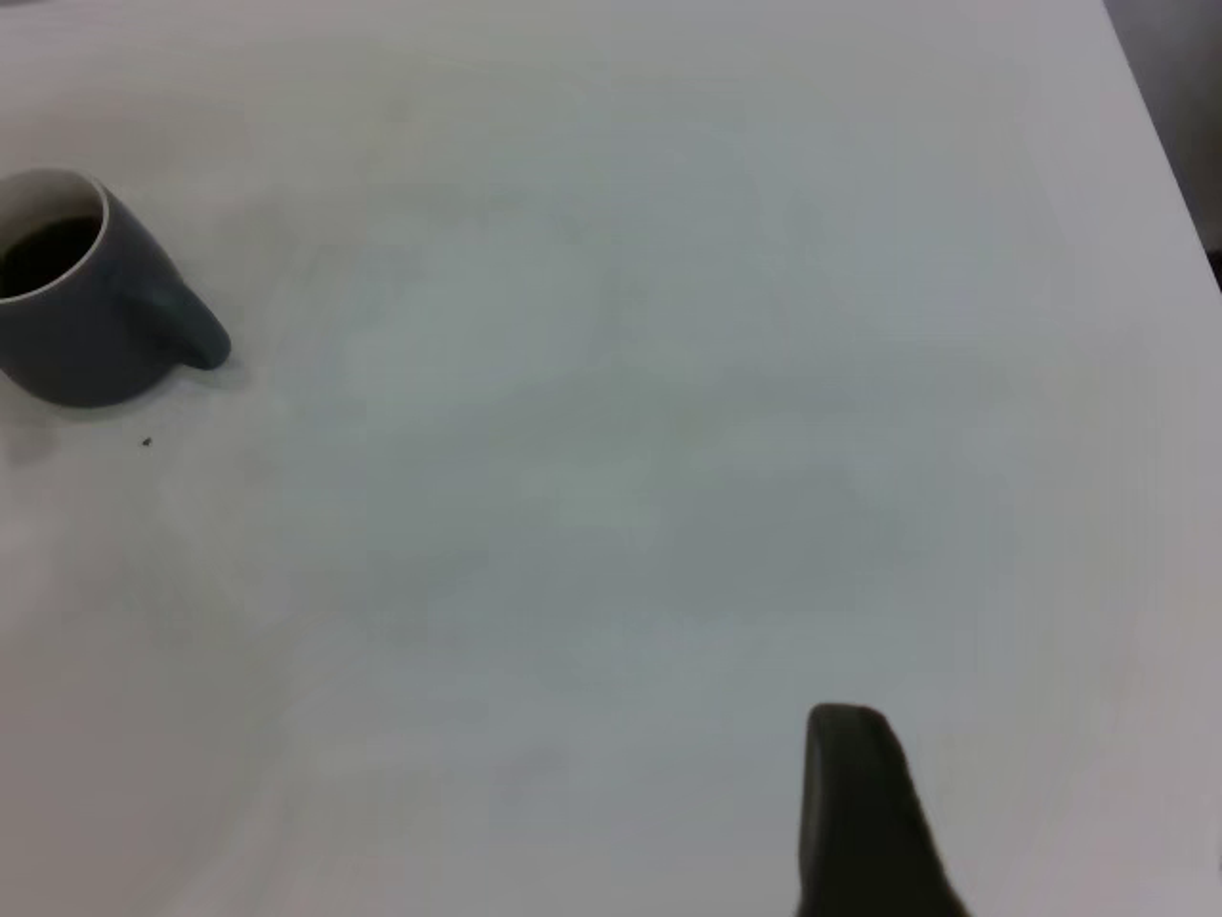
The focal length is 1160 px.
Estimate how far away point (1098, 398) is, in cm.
53.9
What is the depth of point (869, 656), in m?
0.486
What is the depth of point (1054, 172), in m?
0.606
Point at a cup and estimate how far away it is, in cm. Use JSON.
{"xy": [77, 306], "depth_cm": 51.5}
